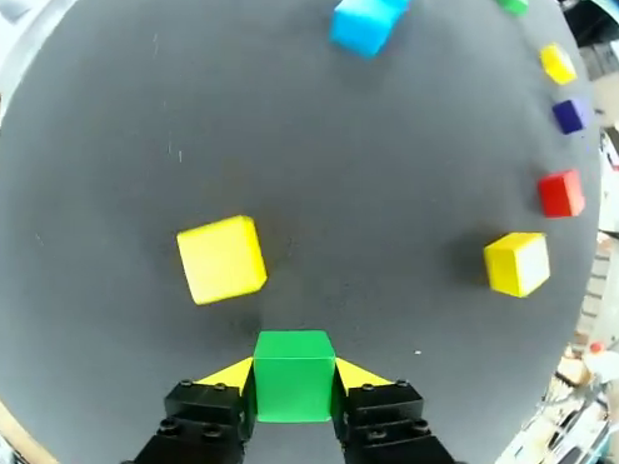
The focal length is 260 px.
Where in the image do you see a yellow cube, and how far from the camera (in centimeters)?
(221, 258), 10.3 centimeters

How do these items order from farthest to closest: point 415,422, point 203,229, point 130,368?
point 130,368 → point 203,229 → point 415,422

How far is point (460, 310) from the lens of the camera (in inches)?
5.49

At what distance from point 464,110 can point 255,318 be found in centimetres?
18.6

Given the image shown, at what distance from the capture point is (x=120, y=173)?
0.127 meters

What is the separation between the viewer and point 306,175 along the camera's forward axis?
5.30 inches

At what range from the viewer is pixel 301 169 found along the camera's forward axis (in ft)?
0.441

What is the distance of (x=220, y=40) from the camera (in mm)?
132

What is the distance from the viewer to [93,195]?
0.412 ft

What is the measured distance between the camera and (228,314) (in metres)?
0.132

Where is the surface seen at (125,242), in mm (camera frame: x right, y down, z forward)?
(-107, 3, 127)

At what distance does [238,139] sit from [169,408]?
0.417ft

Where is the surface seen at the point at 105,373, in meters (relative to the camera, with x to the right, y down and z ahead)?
(-0.143, 0.095, 0.123)

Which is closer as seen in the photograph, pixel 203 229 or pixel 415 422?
pixel 415 422

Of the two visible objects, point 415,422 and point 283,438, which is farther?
point 283,438

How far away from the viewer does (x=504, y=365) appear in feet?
0.465

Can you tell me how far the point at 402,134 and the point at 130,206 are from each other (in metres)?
0.162

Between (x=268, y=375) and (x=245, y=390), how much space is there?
0.049 ft

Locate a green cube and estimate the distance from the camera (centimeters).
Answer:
(293, 363), 9.1 centimeters
